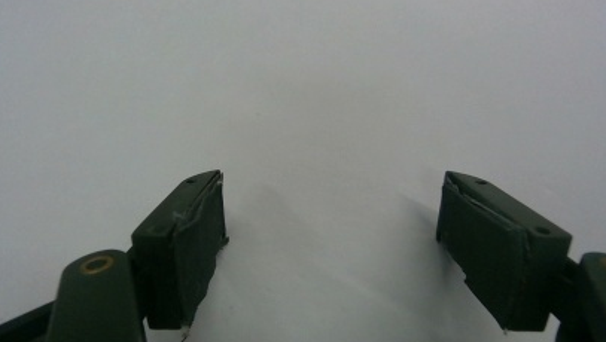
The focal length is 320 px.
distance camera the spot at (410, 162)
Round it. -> Roughly 0.12 metres.
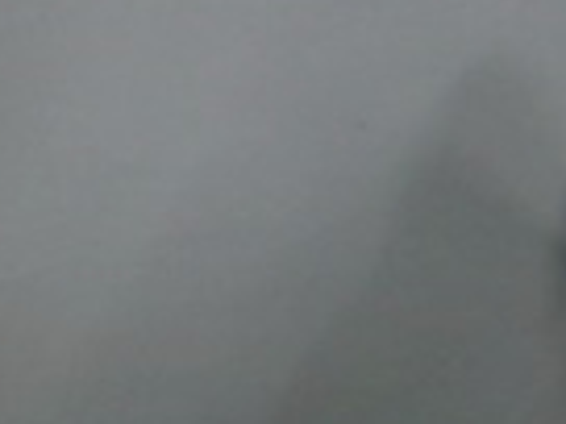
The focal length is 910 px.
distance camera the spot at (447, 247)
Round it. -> Roughly 0.11 metres.
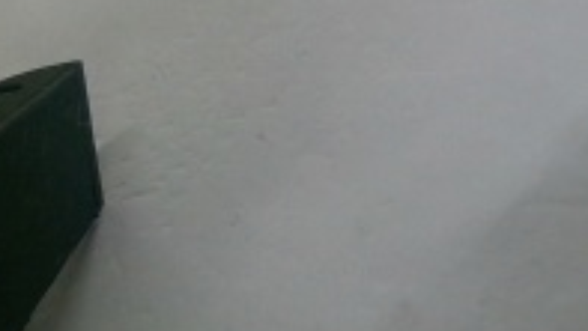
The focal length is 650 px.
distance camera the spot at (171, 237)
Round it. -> Roughly 0.10 metres.
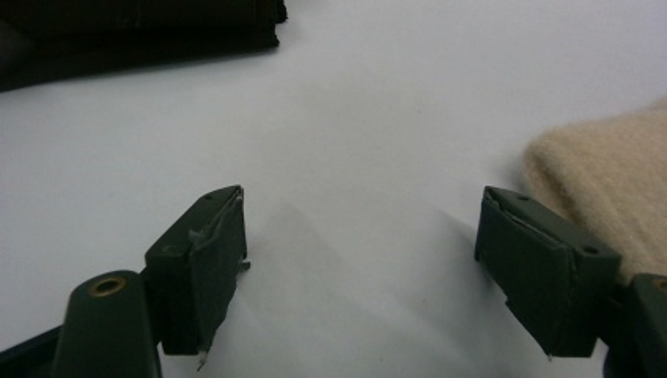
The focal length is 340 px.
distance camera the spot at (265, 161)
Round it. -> Roughly 0.13 metres.
